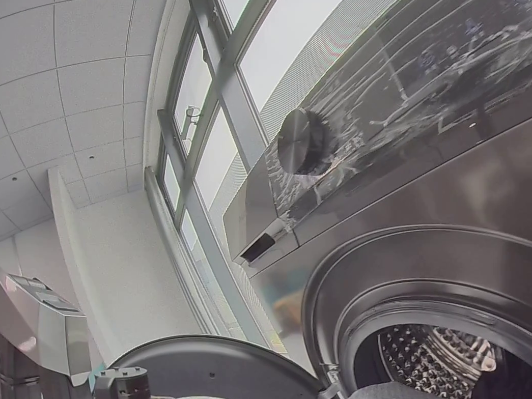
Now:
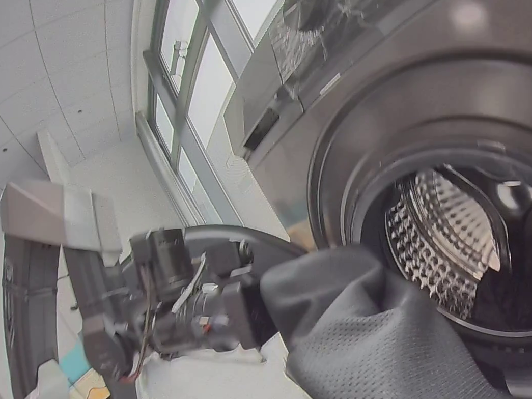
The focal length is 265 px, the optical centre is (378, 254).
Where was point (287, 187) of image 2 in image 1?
[282, 303]
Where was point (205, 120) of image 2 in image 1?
[210, 185]
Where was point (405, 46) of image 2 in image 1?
[395, 212]
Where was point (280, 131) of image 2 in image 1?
[276, 255]
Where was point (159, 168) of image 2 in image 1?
[162, 224]
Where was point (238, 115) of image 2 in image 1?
[240, 222]
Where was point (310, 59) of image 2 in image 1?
[304, 199]
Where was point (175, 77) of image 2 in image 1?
[186, 140]
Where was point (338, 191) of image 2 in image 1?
[330, 320]
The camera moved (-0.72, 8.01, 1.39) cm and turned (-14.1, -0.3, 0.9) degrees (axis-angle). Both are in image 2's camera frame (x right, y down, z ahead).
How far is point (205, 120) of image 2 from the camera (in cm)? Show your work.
In image 1: (210, 185)
Lens distortion: too large to triangulate
Depth by eye ≈ 186.2 cm
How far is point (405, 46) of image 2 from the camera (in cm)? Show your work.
In image 1: (395, 212)
Lens distortion: too large to triangulate
Depth by eye ≈ 16.9 cm
